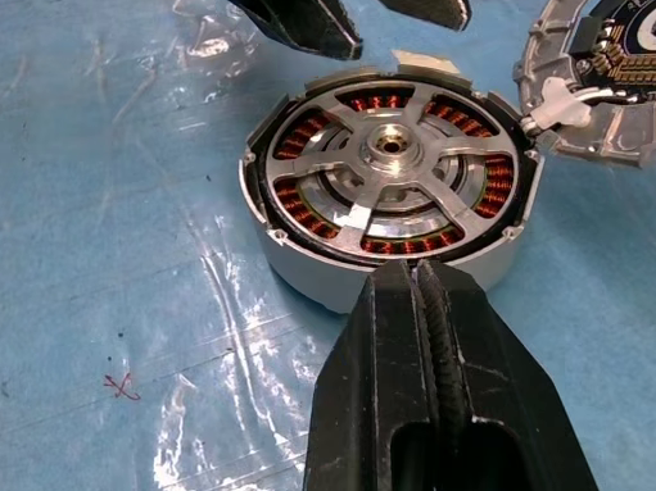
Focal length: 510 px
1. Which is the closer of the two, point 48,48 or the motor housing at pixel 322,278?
the motor housing at pixel 322,278
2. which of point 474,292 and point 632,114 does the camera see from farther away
point 632,114
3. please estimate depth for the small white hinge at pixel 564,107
0.150 m
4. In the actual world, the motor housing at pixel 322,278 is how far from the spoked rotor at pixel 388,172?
0.040 m
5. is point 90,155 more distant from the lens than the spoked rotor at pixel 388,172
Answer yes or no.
yes
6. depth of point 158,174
0.206 m
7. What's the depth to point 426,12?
0.140 m
